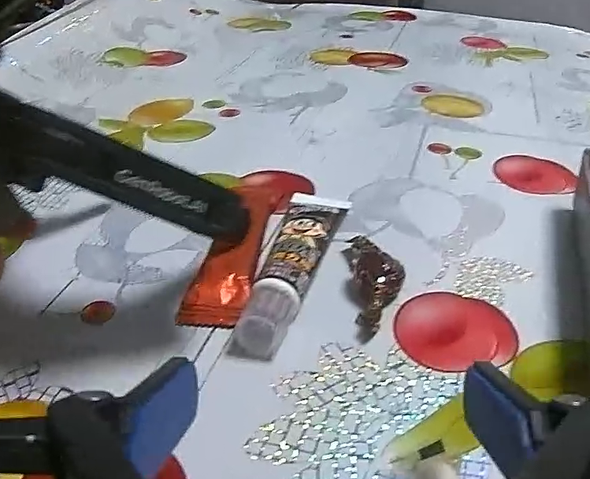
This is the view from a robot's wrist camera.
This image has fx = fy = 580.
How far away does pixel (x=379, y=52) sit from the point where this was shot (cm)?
61
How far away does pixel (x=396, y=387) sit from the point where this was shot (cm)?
23
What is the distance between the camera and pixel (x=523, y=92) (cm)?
51
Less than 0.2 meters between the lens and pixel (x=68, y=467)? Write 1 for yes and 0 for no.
1
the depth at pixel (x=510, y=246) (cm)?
30
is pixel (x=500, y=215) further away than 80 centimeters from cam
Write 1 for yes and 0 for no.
0
